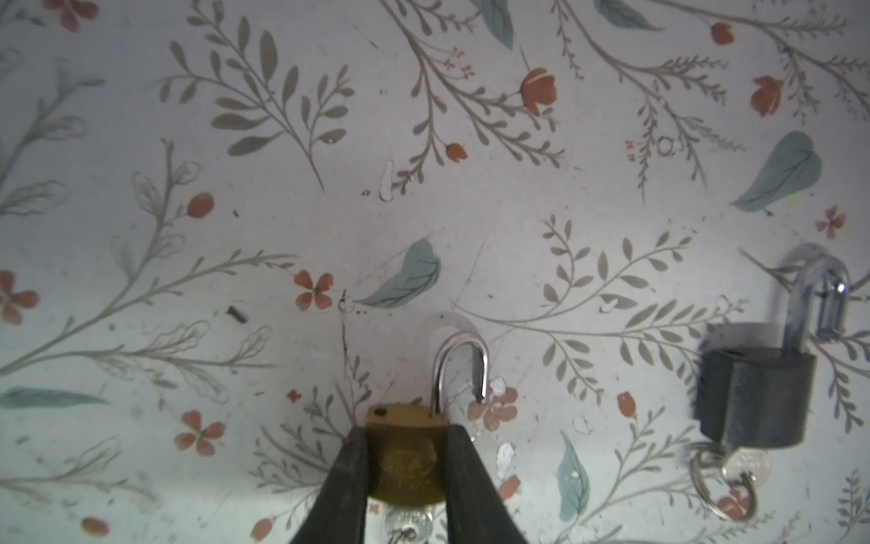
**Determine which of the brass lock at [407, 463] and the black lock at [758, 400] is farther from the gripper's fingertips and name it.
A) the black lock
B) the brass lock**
A

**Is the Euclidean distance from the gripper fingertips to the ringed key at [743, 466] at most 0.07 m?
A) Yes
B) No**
B

